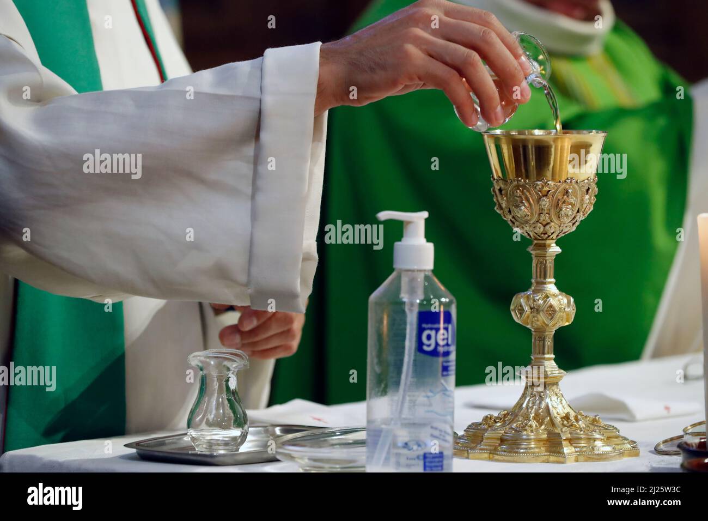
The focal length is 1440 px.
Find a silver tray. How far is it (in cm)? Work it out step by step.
Position in the image: (193, 456)
Endpoints: (124, 445), (319, 428)
Size in pixels = √((319 − 124)² + (445 − 428)²) = 196 px
Actual size ≈ 16.4 cm
Depth = focal length × actual size / size in pixels = 1440 × 16.4 / 196 = 120.5 cm
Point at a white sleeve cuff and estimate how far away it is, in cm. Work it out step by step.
Position in the image: (287, 180)
Endpoints: (278, 310), (295, 46)
Size in pixels = √((295 − 278)² + (310 − 46)²) = 265 px
Actual size ≈ 21.4 cm
Depth = focal length × actual size / size in pixels = 1440 × 21.4 / 265 = 116.3 cm
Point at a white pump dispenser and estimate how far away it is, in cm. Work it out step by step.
Position in the image: (411, 241)
Endpoints: (401, 212), (420, 269)
Size in pixels = √((420 − 401)² + (269 − 212)²) = 60 px
Actual size ≈ 4.5 cm
Depth = focal length × actual size / size in pixels = 1440 × 4.5 / 60 = 108.0 cm
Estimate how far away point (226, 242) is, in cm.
116.6
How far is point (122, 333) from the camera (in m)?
1.517
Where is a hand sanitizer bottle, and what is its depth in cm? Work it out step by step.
Position in the image: (410, 360)
Endpoints: (408, 471), (413, 213)
Size in pixels = √((413 − 408)² + (471 − 213)²) = 258 px
Actual size ≈ 19.2 cm
Depth = focal length × actual size / size in pixels = 1440 × 19.2 / 258 = 107.2 cm
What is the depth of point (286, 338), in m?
1.536
